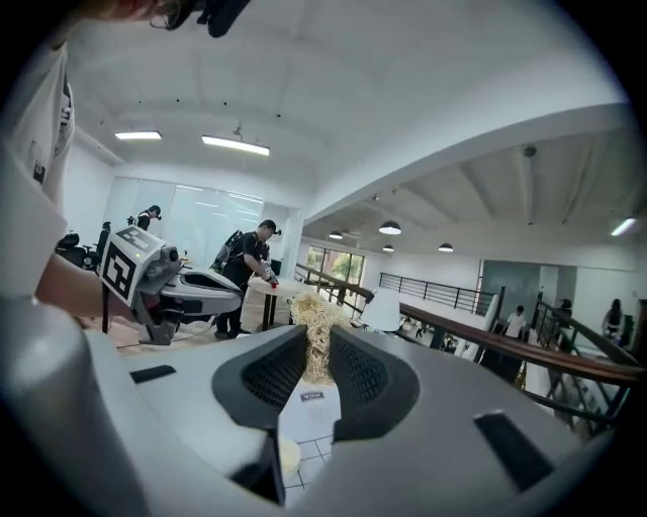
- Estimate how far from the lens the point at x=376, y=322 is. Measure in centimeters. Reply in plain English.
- From where the picture was taken, the point at x=376, y=322 is about 69.8 centimeters away.
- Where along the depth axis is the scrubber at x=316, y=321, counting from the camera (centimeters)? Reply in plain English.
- The distance from the camera to the scrubber at x=316, y=321 is 11.0 centimeters.
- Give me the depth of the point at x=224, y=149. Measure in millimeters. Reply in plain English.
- The camera is separated from the point at x=224, y=149 by 2694 millimeters.
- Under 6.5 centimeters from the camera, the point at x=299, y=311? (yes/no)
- no
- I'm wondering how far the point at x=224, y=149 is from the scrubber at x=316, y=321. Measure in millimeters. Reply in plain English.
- The scrubber at x=316, y=321 and the point at x=224, y=149 sit about 4121 millimeters from each other.
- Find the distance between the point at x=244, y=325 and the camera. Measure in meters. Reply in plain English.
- From where the picture was taken, the point at x=244, y=325 is about 2.119 meters away.
